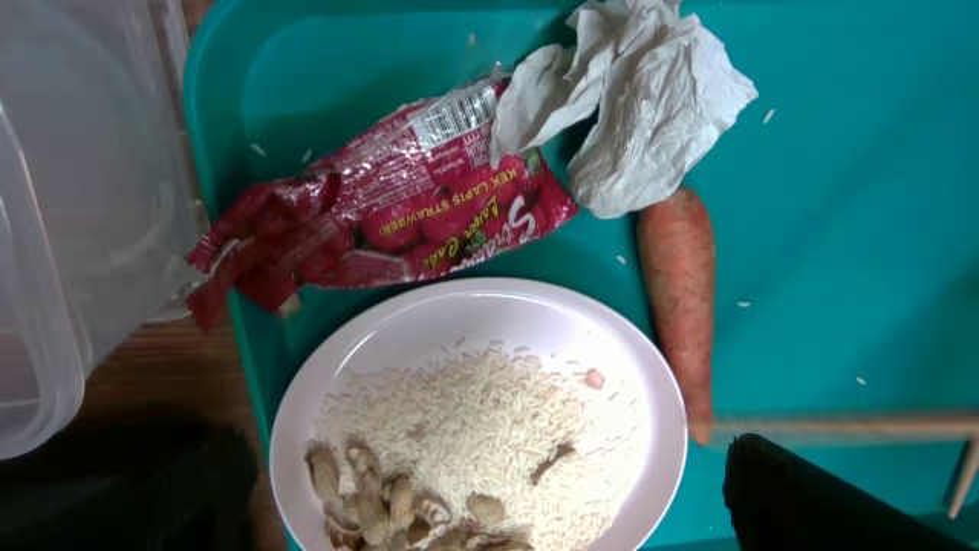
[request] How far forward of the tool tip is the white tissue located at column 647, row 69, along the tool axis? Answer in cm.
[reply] around 7.9 cm
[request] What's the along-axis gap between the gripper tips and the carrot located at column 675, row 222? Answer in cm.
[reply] around 10.8 cm
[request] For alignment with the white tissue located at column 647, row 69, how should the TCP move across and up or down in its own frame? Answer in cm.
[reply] 4.5 cm to the right, 6.3 cm up
